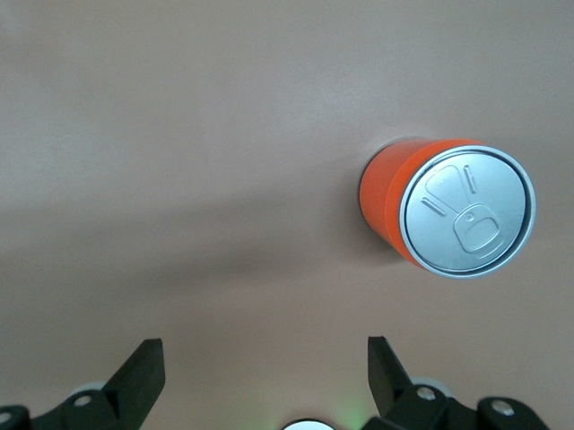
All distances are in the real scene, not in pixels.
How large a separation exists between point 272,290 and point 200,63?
41.9cm

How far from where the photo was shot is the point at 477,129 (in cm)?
58.8

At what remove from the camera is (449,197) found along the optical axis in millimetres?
412

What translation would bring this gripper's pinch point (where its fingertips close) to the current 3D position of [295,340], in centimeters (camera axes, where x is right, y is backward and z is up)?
(2.3, -51.2, -18.3)

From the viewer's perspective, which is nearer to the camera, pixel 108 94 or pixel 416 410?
pixel 416 410

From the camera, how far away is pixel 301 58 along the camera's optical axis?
56.8 cm

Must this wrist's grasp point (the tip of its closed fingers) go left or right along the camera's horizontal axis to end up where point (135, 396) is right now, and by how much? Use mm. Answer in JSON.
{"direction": "left", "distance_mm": 44}

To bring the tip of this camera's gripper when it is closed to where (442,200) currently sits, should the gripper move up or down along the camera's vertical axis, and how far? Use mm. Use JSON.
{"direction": "up", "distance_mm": 79}

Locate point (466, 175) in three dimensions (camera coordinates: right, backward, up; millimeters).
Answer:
(209, -406, 49)

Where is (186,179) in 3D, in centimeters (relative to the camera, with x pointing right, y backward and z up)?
(-18.0, -61.2, 6.5)

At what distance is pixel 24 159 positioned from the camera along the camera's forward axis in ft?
1.991

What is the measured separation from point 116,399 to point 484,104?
2.143ft

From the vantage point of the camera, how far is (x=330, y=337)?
2.209ft

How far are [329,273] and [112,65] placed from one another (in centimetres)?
51.9

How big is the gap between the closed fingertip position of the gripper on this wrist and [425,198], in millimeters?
314

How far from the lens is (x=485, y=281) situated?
0.646m

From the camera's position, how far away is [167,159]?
0.605 meters

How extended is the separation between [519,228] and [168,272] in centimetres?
56.6

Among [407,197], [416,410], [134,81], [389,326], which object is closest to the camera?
[416,410]

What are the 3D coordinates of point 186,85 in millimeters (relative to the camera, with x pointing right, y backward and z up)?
(-171, -579, 219)

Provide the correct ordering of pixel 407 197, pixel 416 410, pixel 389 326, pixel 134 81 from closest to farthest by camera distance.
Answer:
1. pixel 416 410
2. pixel 407 197
3. pixel 134 81
4. pixel 389 326

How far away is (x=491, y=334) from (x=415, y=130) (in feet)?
1.391

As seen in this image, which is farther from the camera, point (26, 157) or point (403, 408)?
point (26, 157)

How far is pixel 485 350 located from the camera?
67.5cm

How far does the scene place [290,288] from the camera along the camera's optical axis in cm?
65.3

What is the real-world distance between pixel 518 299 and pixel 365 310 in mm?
291
